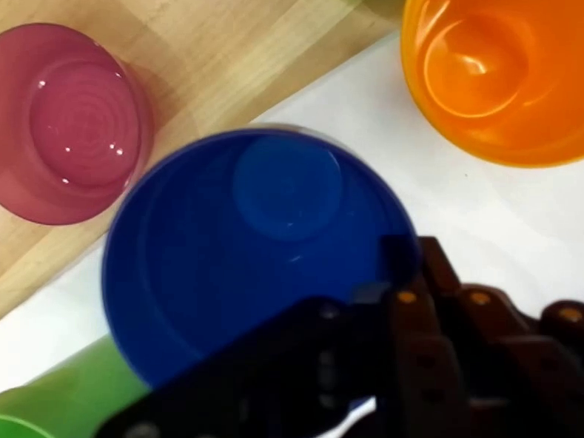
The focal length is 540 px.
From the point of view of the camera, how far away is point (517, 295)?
13.42 inches

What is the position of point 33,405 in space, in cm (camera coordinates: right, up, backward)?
(-11.9, -8.6, -25.7)

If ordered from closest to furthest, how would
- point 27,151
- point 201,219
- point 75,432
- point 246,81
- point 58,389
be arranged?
1. point 201,219
2. point 75,432
3. point 58,389
4. point 246,81
5. point 27,151

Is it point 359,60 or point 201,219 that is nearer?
point 201,219

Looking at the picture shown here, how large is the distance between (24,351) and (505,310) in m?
0.388

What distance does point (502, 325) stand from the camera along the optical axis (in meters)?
0.113

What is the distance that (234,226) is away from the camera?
8.22 inches

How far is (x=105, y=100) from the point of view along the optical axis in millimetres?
370

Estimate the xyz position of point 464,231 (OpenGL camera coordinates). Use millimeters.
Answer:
(110, -8, -340)

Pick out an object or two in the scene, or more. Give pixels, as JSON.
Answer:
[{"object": "see-through pink plastic bowl", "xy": [57, 124]}]

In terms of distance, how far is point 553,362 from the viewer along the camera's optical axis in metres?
0.094

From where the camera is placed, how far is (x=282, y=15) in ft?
1.112

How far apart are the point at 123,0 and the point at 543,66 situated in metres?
0.264

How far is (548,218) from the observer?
32.8 cm

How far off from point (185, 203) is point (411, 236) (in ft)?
0.266

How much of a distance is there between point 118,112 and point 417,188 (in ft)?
0.672

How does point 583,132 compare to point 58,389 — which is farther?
point 58,389

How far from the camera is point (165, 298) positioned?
18.8 centimetres
